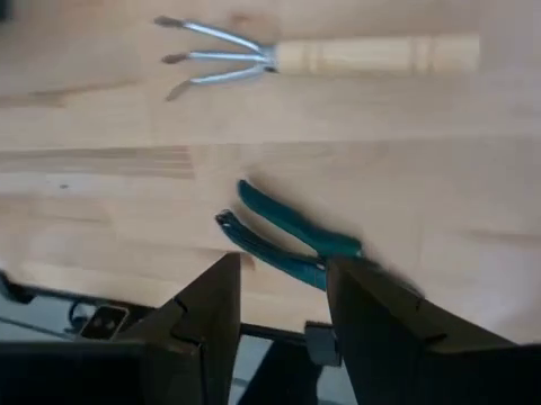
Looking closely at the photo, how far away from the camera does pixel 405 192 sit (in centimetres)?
22.3

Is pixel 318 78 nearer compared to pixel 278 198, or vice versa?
pixel 318 78

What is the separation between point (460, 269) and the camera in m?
0.243

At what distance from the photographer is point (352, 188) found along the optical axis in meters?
0.232

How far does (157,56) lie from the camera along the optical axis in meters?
0.218

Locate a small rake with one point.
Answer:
[312, 55]

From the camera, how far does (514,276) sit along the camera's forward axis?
0.766 feet

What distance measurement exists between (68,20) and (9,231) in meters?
0.282

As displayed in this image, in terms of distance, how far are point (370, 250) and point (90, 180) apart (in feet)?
0.762

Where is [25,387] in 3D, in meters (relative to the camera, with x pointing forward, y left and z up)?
(0.035, 0.025, -0.019)

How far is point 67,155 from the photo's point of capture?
292mm

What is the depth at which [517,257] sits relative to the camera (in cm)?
22.5

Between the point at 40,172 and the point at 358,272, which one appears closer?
the point at 358,272

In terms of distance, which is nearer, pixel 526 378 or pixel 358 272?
pixel 526 378

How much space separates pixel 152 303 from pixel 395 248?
262 mm

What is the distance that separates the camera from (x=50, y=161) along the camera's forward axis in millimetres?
303

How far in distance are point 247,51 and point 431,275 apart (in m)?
0.187

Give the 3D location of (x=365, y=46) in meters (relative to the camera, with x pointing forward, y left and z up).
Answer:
(0.176, -0.045, 0.074)
